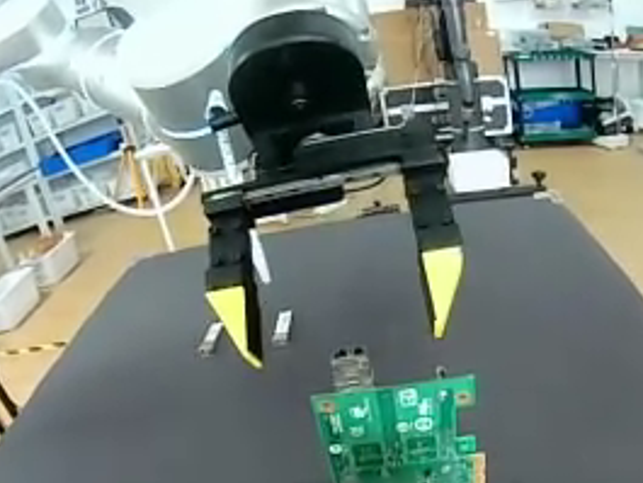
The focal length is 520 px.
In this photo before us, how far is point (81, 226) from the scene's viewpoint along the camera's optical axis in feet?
14.201

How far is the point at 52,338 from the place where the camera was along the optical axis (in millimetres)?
2408

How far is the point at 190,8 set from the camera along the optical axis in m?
0.394

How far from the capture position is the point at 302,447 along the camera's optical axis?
0.364 meters

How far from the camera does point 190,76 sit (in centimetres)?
38.3

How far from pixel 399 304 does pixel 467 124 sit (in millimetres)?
2098

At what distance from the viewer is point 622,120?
3.351 meters

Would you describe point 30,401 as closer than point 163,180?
Yes

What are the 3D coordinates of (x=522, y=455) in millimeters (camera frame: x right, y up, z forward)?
(138, -142, 308)

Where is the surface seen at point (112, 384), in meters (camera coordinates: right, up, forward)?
(-0.226, -0.145, 0.502)

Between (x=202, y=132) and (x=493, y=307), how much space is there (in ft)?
1.046

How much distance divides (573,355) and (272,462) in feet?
0.868

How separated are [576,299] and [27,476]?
1.842 feet

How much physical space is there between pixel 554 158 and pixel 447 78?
51.94 inches

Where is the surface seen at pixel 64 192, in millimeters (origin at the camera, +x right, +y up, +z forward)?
(-2366, 541, 4337)

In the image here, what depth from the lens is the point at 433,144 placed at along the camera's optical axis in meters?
0.265

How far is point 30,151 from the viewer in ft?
13.611

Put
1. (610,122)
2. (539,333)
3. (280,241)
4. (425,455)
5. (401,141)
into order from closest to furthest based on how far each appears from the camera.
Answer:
(425,455), (401,141), (539,333), (280,241), (610,122)

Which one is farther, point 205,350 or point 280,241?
point 280,241

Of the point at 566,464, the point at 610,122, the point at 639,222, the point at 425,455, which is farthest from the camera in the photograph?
the point at 610,122

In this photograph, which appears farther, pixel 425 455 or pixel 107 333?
pixel 107 333

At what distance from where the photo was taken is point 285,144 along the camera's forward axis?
0.913 ft

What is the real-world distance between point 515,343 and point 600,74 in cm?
404.2
